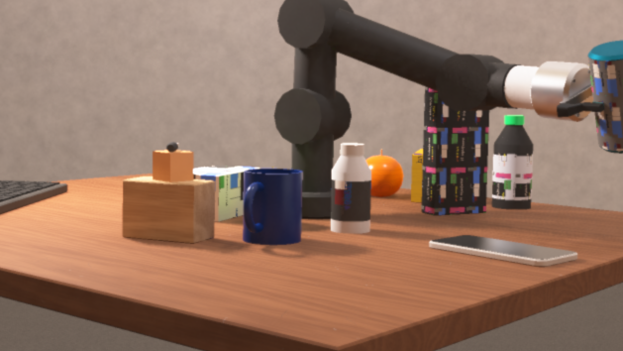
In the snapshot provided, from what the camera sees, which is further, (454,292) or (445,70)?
(445,70)

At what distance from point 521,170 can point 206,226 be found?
547 millimetres

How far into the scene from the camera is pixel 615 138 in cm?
118.3

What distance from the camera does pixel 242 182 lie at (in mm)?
1408

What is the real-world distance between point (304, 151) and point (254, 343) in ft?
2.044

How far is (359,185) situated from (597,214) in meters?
0.428

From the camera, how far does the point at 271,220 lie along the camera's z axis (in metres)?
1.177

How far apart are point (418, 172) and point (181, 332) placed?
2.605 ft

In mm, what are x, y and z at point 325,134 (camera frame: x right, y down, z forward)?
(19, -57, 1398)

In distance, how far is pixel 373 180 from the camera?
1.622m

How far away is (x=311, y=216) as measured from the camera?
1386 millimetres

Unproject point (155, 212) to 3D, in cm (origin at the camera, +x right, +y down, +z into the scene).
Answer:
(-18.2, 4.3, 119.5)

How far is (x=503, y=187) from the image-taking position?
152.8 cm

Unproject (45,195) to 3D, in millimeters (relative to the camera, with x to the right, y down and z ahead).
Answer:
(-401, 31, 1547)

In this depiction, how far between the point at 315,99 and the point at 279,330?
0.620 meters

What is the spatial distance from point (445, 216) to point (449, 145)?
10.2 centimetres

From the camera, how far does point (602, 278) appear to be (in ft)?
3.599

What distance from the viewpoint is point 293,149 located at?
1415 millimetres

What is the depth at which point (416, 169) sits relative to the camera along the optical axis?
1.587m
